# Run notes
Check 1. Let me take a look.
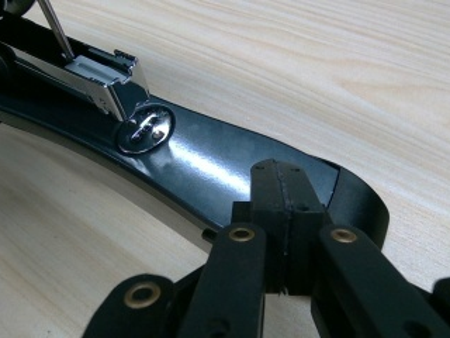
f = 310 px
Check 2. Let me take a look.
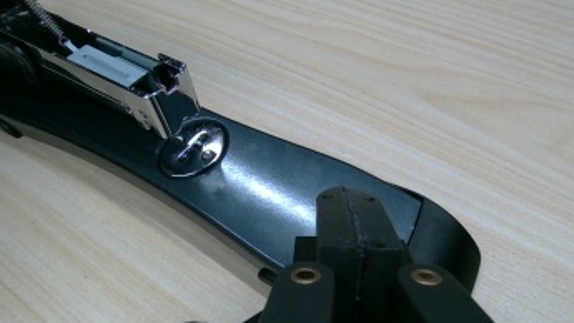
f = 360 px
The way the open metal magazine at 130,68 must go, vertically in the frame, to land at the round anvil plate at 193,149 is down.
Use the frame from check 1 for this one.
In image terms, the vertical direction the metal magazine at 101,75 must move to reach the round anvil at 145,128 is down.
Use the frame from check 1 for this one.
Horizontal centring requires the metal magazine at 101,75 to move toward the right.
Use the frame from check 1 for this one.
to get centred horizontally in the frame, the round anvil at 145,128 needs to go right.
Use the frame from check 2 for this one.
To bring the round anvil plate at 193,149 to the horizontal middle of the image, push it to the right.
